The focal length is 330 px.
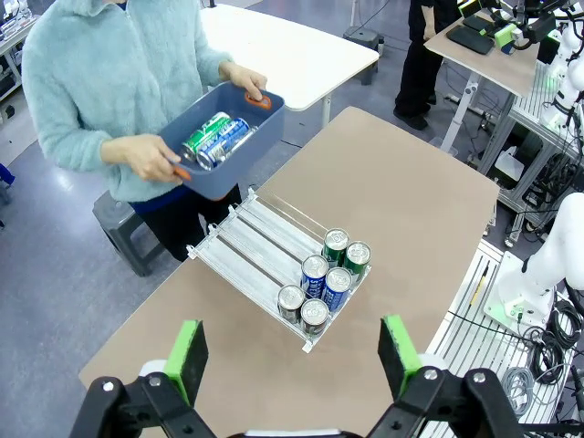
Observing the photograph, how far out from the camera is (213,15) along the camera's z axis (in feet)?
5.302

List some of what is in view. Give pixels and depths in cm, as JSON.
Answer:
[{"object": "dark blue bin", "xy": [229, 178], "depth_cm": 70.4}]

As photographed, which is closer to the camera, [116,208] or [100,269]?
[116,208]

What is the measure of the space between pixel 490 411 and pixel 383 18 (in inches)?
176.39

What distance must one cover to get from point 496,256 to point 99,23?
126.2 cm

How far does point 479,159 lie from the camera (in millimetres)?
2206

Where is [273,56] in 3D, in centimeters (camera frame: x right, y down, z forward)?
(-8.9, -72.7, 132.2)

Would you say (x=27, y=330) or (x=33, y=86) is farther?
(x=27, y=330)

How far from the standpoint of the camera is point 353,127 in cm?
105.2

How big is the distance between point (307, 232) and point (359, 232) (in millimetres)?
135

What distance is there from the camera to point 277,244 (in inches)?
32.18

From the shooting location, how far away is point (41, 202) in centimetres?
201.0

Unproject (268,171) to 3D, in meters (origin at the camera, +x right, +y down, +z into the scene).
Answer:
(-0.165, -0.334, 2.159)

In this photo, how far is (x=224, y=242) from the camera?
823 millimetres

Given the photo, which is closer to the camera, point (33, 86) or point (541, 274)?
point (33, 86)

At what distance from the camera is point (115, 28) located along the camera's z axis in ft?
1.666

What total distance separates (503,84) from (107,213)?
2057mm

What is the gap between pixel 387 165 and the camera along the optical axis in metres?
0.961
